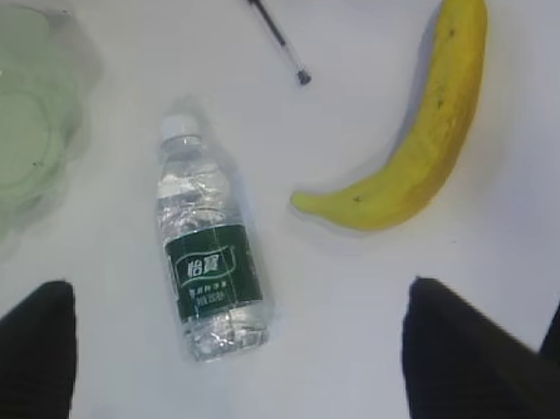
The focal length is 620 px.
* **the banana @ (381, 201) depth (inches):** 15.9
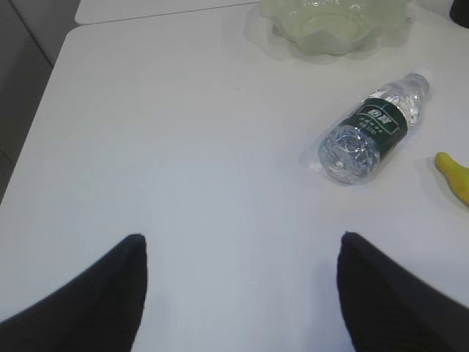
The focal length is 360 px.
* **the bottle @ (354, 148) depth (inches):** 14.4
